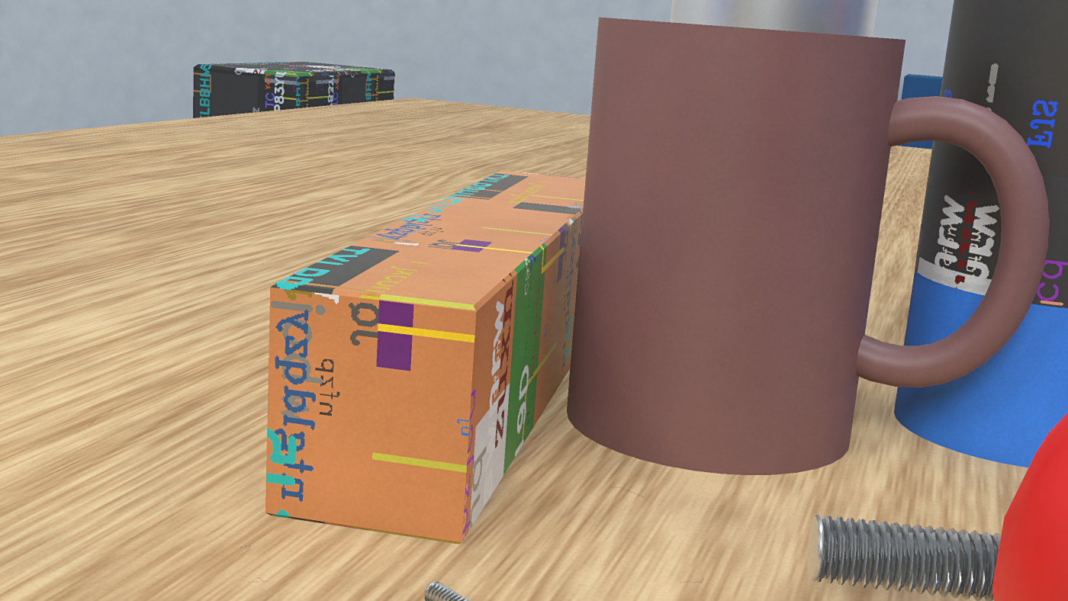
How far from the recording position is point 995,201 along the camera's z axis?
11.28 inches

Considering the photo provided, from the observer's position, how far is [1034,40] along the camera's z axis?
0.28 metres

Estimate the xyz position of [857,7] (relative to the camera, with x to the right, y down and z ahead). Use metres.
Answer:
(0.098, -0.089, 0.368)

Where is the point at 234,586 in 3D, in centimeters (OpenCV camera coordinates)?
(-5.1, 4.9, 20.6)

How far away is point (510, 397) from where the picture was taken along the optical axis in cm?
25.9

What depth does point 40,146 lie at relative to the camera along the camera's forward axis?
72.7 centimetres

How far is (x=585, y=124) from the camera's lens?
3.747 feet

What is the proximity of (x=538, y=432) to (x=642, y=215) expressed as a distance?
0.06 metres

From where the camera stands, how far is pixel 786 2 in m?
0.36

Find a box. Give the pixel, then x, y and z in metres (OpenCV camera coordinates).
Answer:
(423, 359), at (-0.020, 0.011, 0.221)

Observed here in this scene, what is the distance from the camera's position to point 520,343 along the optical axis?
0.865 ft

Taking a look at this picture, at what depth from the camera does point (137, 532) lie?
0.22 meters

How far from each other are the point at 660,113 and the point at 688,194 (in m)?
0.02

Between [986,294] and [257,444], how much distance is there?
168 millimetres

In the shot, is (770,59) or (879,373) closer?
(770,59)

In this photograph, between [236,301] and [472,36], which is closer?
[236,301]

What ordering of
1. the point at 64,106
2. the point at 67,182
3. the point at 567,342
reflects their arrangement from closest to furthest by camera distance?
1. the point at 567,342
2. the point at 67,182
3. the point at 64,106

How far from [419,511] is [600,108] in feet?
0.35
